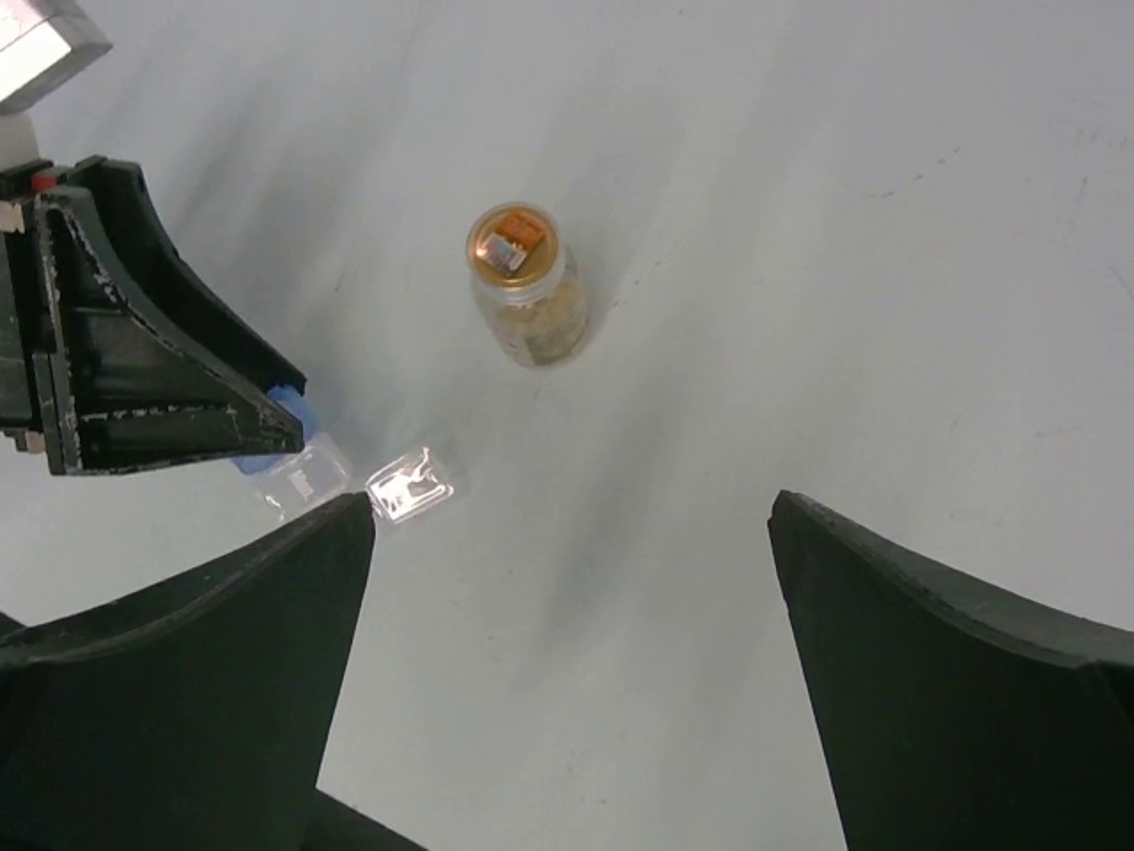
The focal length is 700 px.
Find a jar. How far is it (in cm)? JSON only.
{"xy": [528, 291], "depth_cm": 27.9}
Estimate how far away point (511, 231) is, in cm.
27.8
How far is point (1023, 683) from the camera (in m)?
0.07
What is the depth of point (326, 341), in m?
0.38
